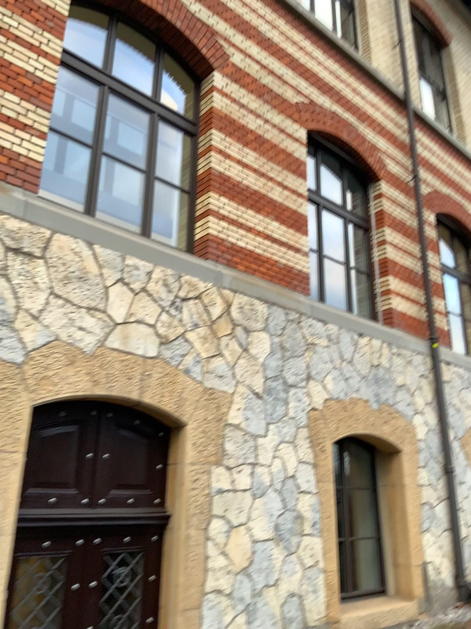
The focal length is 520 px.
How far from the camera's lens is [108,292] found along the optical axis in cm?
421

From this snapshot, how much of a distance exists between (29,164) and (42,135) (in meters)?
0.31

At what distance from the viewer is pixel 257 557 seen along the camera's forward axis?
4559 millimetres

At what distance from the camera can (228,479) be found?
14.9 feet

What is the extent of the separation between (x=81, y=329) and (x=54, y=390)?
20.2 inches

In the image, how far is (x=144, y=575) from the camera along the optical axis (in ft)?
13.5

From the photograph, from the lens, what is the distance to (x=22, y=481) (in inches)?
142

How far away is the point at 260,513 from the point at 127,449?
1364 mm

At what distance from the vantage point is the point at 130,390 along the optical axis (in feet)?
13.5

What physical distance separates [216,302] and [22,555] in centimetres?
257

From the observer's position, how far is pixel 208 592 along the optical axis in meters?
4.14

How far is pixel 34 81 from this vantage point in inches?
171

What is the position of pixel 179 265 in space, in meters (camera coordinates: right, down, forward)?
(-0.51, -0.39, 4.80)

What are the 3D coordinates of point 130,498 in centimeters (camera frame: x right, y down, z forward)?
(-84, 153, 420)

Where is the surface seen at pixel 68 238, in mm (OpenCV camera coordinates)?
(-1294, -542, 4070)

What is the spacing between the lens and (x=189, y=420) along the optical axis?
4.45 m

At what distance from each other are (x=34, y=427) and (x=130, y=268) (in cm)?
147
